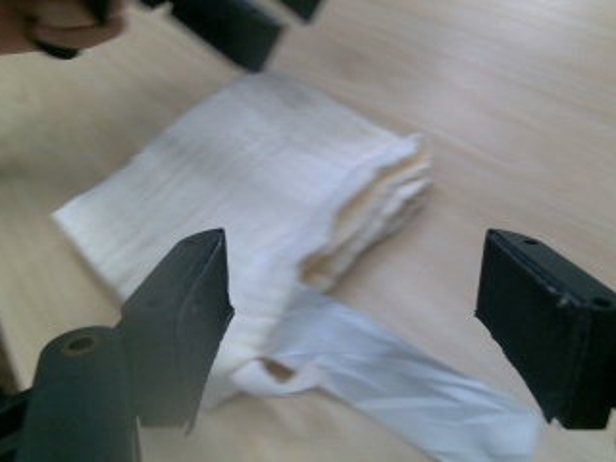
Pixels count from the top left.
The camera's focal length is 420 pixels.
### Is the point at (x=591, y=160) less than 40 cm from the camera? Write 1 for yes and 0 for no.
1

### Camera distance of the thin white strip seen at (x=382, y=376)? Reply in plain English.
Estimated at 15.1 cm.

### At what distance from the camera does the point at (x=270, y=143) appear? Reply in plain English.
Approximately 24.5 cm.

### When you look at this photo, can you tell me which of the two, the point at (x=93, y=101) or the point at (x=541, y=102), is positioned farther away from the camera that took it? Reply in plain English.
The point at (x=93, y=101), I'd say.

